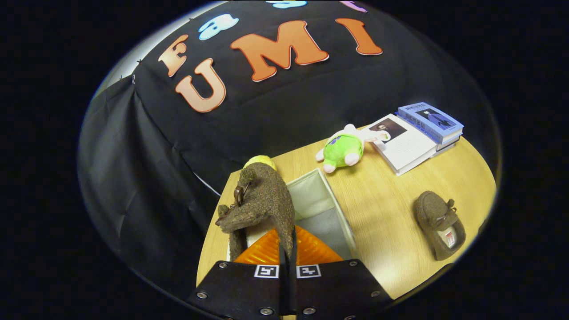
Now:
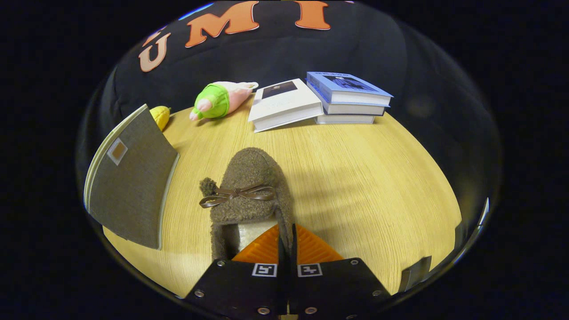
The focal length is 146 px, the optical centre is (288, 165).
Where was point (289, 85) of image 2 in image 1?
[392, 124]
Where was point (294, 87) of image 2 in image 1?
[401, 127]
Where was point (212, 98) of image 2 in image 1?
[357, 150]
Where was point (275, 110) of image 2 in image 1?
[412, 156]
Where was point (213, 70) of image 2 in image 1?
[299, 111]
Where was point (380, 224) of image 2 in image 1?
out of view
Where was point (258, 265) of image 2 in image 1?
on the gripper
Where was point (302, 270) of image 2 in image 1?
on the gripper
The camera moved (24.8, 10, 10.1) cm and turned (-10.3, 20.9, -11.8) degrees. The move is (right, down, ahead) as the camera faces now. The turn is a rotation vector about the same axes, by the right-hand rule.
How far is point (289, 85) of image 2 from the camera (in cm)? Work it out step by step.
Match in image 1: (392, 124)
Lens distortion: too large to triangulate
Depth by eye ≈ 38.7 cm
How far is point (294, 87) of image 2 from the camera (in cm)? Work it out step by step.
Match in image 1: (401, 127)
Lens distortion: too large to triangulate
Depth by eye ≈ 36.0 cm
